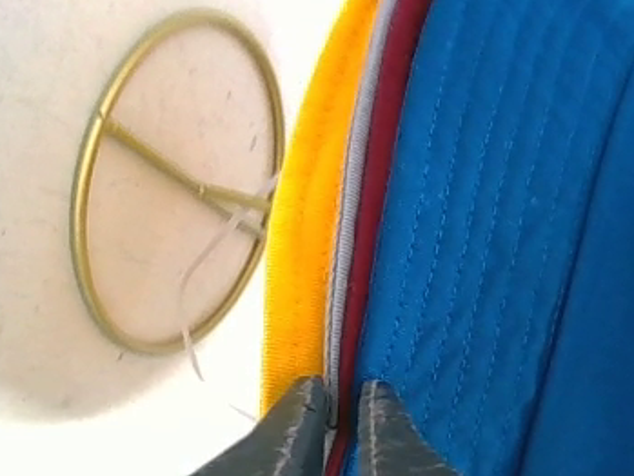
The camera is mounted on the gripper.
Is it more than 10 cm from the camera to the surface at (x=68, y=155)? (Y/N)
Y.
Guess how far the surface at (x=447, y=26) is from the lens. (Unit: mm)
170 mm.
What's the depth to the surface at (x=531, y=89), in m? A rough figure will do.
0.20 m.
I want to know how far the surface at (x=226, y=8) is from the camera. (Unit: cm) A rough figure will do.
31 cm.
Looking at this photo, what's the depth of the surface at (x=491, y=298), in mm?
187 mm.
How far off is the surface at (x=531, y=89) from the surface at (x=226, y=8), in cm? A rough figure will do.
16 cm.
